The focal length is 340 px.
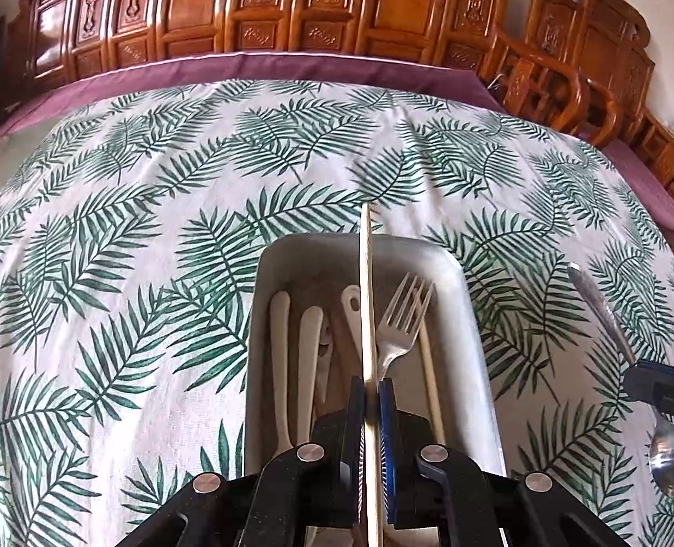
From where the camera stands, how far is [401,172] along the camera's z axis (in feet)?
1.116

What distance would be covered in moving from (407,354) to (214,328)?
0.429 ft

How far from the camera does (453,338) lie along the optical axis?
19.8 centimetres

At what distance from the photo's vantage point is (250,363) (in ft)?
0.505

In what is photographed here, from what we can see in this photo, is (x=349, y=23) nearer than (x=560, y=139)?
No

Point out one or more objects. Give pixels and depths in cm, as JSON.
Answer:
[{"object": "chopstick", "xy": [369, 315], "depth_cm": 13.9}, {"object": "tray", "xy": [466, 342], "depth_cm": 17.9}]

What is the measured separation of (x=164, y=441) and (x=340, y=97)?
468 millimetres

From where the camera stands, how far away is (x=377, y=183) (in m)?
0.324

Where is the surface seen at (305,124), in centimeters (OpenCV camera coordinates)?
(-4.1, -18.3, 38.4)

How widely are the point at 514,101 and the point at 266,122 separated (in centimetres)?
76.7

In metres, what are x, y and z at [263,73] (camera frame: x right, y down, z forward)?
(-0.203, -0.527, 0.757)

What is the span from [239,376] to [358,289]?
0.095 meters

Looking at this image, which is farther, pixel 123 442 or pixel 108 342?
pixel 108 342

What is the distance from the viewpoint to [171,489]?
149mm

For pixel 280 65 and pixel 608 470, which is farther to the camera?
pixel 280 65

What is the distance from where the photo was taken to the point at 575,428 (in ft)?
0.611

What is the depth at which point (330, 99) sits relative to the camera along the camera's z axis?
17.30 inches

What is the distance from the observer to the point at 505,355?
222 millimetres
